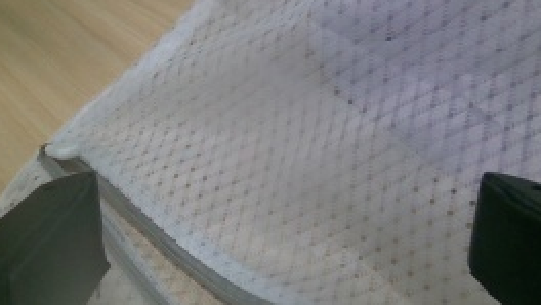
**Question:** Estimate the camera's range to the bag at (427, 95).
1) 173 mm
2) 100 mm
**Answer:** 1

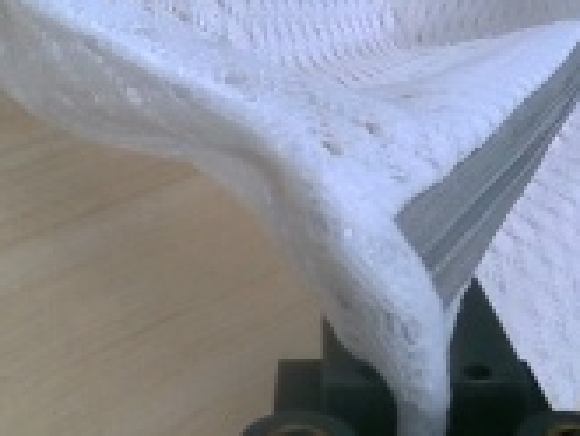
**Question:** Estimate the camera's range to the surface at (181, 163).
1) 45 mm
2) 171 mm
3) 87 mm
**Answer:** 2

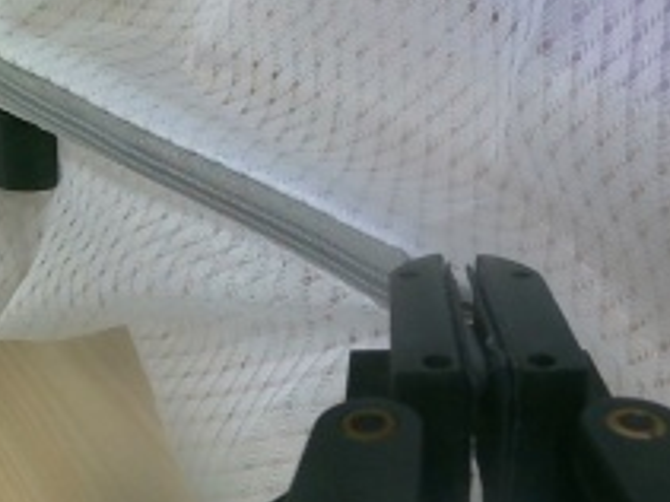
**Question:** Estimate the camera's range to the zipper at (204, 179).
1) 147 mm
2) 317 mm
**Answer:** 1

